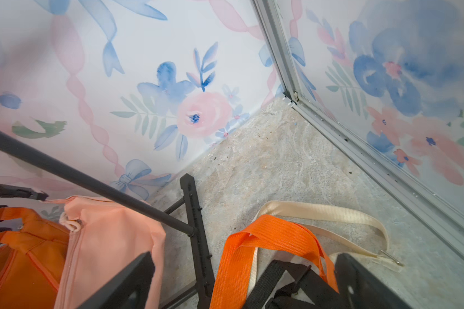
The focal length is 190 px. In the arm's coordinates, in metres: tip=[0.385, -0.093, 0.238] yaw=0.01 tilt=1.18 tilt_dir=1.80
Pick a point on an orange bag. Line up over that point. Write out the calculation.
Orange bag: at (29, 260)
Going straight down, the gripper lands at: (313, 291)
Error right in the image ~ -0.416 m
Error up in the image ~ 0.037 m
Image right, in the arm's axes = (cos(yaw), sin(yaw)) = (cos(0.01), sin(0.01)) = (1.000, 0.010)
Image up, in the arm's axes = (-sin(yaw), cos(yaw)) = (-0.010, 1.000)
Move = error right * image right + error up * image up = -0.416 * (1.000, 0.010) + 0.037 * (-0.010, 1.000) = (-0.416, 0.033) m
Goal = tip + move = (0.385, -0.093) + (-0.416, 0.033) = (-0.031, -0.060) m
Distance to move = sqrt((-0.416)**2 + 0.033**2) = 0.417 m
Already lined up (within 0.02 m)? 0.417 >= 0.02, so no
